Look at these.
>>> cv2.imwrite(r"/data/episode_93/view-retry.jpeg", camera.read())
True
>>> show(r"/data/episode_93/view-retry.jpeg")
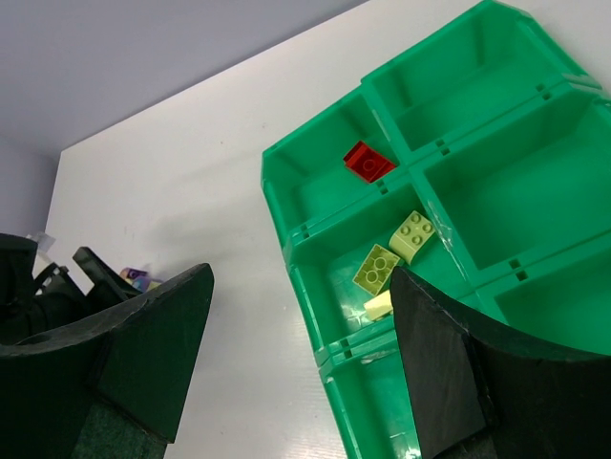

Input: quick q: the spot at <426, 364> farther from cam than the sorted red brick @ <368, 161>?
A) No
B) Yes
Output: A
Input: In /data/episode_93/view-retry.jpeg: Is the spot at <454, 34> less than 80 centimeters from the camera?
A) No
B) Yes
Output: B
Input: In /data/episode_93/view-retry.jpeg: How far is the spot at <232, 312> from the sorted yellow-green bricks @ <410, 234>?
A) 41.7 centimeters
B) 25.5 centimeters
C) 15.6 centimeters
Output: B
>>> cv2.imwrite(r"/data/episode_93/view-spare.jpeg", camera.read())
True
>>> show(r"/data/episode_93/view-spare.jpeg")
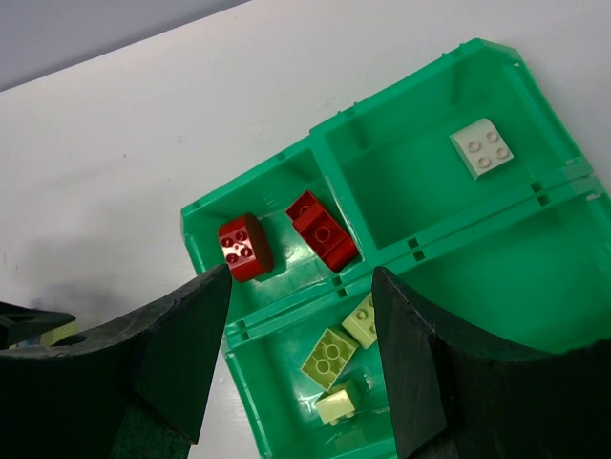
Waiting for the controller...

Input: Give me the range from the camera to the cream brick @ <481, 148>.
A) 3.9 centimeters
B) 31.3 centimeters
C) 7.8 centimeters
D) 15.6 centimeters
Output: B
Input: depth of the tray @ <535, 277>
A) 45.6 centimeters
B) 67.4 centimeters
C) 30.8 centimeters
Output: C
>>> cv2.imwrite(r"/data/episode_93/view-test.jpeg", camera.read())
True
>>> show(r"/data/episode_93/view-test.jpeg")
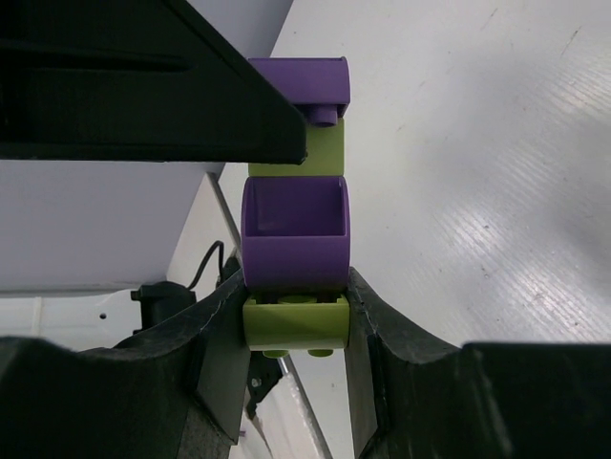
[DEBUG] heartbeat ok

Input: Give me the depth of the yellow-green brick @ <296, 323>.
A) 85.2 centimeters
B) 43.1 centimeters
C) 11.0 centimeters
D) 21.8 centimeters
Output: C
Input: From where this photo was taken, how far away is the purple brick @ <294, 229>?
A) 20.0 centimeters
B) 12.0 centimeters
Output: B
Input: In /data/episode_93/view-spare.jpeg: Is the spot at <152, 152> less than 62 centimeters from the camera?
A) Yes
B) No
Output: A
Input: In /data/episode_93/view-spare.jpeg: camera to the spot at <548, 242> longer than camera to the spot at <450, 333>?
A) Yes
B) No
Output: A
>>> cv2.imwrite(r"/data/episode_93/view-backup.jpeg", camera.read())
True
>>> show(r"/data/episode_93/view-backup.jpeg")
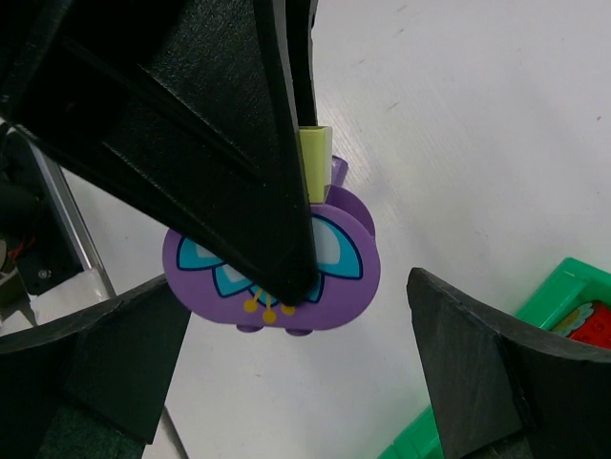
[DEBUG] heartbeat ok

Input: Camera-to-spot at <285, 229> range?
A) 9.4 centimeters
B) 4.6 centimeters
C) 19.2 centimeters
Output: A
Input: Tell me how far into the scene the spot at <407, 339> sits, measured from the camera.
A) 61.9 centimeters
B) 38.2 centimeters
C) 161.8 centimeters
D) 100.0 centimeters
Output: B
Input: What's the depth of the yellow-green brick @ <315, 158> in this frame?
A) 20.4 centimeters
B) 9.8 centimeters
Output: B
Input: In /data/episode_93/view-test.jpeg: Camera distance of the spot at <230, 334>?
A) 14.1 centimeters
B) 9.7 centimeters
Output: B
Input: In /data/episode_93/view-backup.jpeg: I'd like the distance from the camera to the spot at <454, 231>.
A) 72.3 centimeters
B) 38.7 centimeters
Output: B
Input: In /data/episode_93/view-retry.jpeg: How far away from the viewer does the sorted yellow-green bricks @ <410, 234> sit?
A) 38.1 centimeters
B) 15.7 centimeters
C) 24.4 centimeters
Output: A
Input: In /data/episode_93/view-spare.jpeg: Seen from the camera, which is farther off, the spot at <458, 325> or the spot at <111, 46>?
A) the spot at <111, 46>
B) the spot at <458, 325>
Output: A
